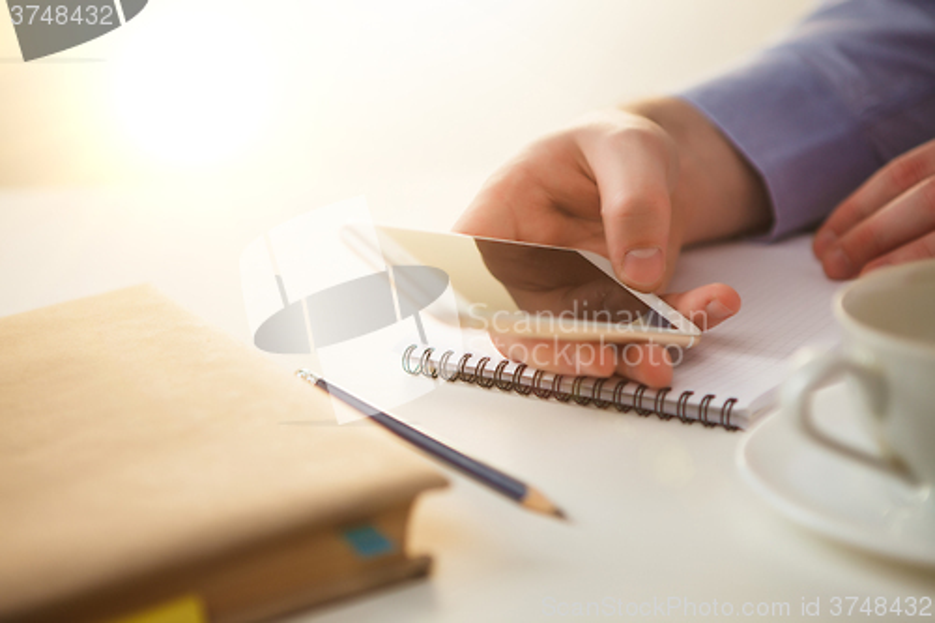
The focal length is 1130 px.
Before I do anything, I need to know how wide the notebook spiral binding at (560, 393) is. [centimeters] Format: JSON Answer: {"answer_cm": 1.0}
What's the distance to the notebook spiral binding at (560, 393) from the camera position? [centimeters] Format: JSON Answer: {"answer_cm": 41.9}
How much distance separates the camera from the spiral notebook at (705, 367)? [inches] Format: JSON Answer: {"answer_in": 16.4}
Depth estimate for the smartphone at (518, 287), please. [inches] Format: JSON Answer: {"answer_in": 17.3}
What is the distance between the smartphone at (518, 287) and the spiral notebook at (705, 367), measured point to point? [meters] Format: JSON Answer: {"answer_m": 0.078}
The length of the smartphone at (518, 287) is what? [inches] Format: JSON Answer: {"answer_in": 5.6}
